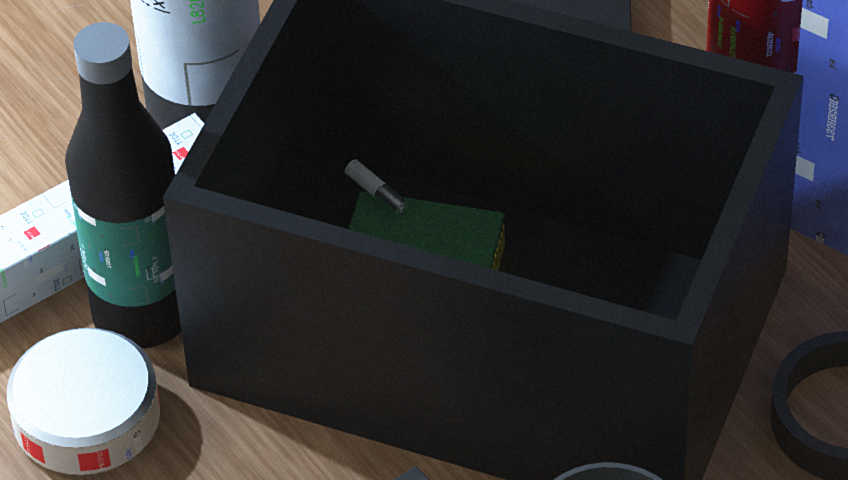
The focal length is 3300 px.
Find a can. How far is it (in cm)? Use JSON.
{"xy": [83, 401], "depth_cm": 186.7}
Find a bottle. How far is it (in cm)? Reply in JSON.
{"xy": [121, 194], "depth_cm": 182.7}
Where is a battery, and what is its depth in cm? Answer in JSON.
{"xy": [376, 187], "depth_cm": 195.1}
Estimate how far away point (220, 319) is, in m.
1.852
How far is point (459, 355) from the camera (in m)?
1.793
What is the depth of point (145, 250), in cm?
186.8
